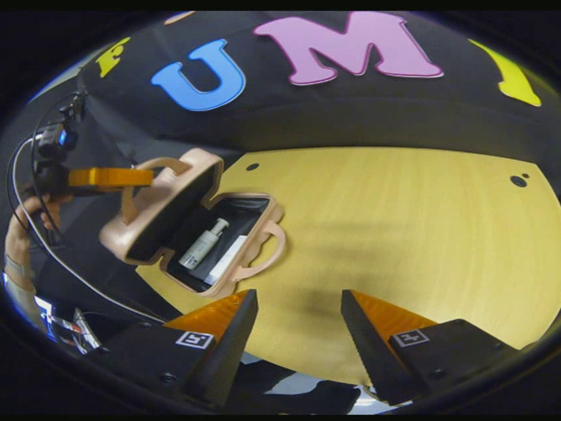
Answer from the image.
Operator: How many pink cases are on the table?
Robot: There is one pink case on the table.
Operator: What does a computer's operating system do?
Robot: It manages the computer's hardware and lets other programs run on it.
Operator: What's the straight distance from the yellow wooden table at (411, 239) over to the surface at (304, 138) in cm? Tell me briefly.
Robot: Straight line: 48.4 cm.
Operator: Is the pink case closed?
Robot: No, the pink case is open.
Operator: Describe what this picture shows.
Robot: A wide-angle view from a gripper shows an open pink case with a bottle inside on a light wooden table, with colourful letters on a dark backdrop behind it and another gripper at the left.
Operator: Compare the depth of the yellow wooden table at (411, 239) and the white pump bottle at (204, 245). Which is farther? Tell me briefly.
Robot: The white pump bottle.
